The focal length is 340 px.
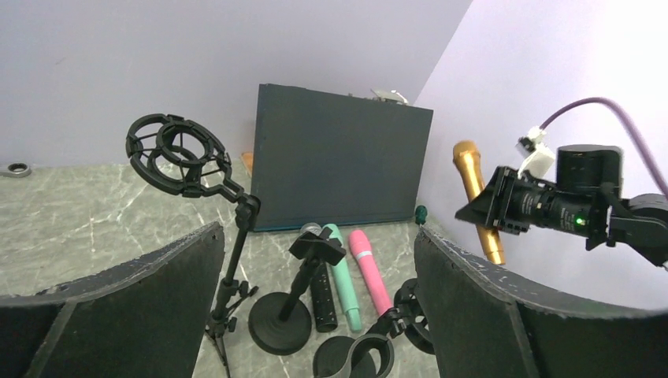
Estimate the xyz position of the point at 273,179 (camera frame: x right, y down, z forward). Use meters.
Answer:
(-0.119, -0.024, 0.682)

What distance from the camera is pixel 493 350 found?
7.7 centimetres

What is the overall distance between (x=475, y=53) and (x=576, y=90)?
0.888 feet

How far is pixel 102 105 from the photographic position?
24.91 inches

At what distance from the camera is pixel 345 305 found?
2.085 ft

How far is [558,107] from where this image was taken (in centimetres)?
75.2

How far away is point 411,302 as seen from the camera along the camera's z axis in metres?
0.473

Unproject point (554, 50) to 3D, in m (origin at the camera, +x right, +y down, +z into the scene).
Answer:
(0.496, -0.314, 0.752)

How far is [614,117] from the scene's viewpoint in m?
0.678

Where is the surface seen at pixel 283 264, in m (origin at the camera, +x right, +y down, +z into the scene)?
(-0.100, 0.146, 0.682)

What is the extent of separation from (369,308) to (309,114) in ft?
1.328

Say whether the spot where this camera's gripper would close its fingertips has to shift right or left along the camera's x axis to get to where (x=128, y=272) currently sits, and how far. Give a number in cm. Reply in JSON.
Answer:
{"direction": "left", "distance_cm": 4.8}

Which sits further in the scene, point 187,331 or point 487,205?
point 487,205

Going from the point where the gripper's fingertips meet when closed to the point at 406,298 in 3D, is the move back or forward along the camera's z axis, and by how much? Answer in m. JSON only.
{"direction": "forward", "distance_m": 0.325}

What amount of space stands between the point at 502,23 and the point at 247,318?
34.94 inches

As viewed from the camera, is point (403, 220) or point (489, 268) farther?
point (403, 220)

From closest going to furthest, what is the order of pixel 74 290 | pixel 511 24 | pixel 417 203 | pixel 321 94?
pixel 74 290
pixel 321 94
pixel 511 24
pixel 417 203

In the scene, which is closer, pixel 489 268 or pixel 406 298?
pixel 489 268

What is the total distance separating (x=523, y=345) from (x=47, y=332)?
0.278ft

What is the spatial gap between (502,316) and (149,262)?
3.62 inches

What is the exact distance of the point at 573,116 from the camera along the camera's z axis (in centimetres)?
73.5

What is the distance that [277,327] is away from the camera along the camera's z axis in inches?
22.10

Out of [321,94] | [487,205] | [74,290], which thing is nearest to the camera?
[74,290]

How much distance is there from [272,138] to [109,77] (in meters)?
0.309

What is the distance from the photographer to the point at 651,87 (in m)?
0.632

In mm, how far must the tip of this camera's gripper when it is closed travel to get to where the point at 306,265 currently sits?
345

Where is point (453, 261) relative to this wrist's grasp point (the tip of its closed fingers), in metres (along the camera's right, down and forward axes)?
(0.042, 0.004, -0.047)
